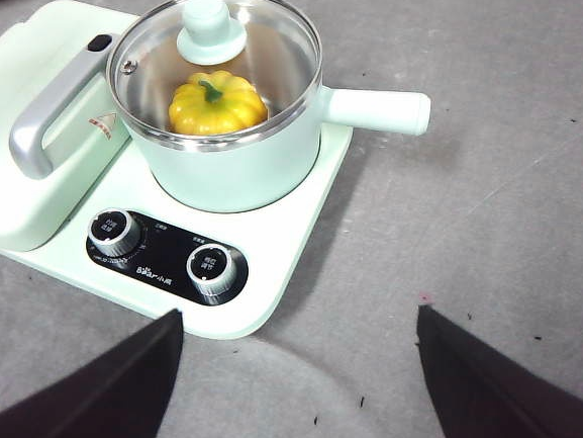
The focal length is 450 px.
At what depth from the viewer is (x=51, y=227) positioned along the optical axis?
0.360 meters

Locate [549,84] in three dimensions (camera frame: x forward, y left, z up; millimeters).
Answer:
(500, -285, 149)

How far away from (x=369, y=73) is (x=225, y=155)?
285mm

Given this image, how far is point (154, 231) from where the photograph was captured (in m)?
0.362

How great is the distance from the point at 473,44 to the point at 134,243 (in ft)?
1.471

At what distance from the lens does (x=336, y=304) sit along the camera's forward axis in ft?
1.259

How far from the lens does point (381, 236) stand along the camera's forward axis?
415mm

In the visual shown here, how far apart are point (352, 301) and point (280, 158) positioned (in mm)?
139

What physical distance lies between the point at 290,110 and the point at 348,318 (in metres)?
0.178

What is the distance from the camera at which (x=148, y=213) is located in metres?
0.375

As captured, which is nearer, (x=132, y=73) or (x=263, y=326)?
(x=132, y=73)

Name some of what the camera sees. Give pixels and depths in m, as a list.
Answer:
- yellow pumpkin [217,104]: 0.364 m
- steamer [240,169]: 0.323 m

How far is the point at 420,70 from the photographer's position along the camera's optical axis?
522mm

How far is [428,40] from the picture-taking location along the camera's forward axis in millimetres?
548

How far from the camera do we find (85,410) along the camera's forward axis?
0.254 feet

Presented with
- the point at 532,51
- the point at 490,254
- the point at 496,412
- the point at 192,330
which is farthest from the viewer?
the point at 532,51

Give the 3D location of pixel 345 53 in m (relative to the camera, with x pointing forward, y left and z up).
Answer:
(0.545, -0.064, 0.199)

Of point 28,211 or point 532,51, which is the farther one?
point 532,51
